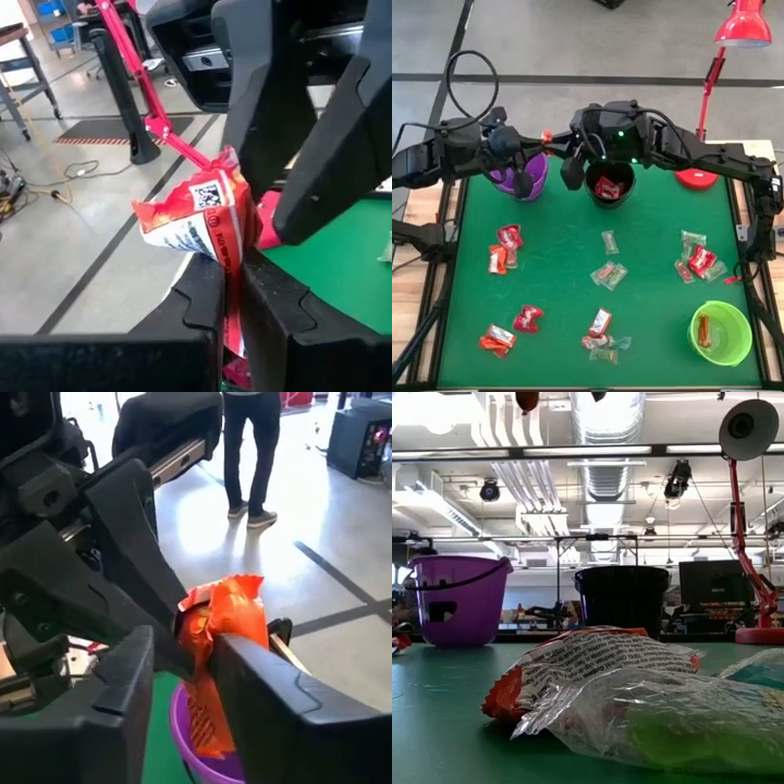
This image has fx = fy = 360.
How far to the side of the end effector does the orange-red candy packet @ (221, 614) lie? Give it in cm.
right: 0.8
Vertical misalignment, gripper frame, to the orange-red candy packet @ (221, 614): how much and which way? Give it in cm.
up: 1.1
